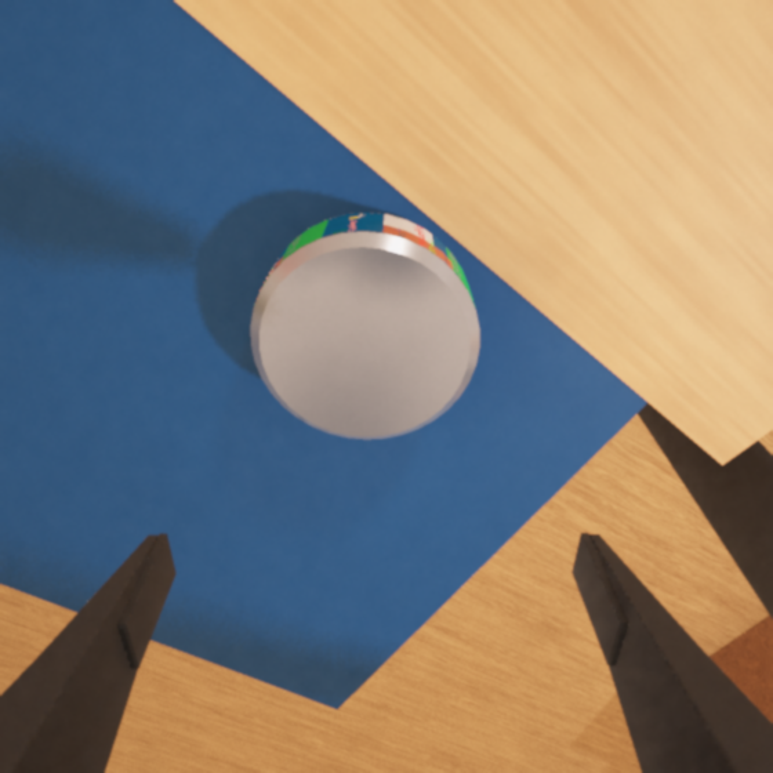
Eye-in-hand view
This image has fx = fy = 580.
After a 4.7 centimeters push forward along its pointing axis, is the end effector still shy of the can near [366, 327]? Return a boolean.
true
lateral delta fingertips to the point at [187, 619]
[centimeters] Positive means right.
-11.3
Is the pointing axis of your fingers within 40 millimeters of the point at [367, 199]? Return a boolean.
false
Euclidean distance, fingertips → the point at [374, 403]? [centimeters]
9.9
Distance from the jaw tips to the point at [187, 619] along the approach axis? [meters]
0.139
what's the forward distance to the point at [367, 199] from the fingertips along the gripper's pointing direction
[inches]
5.2
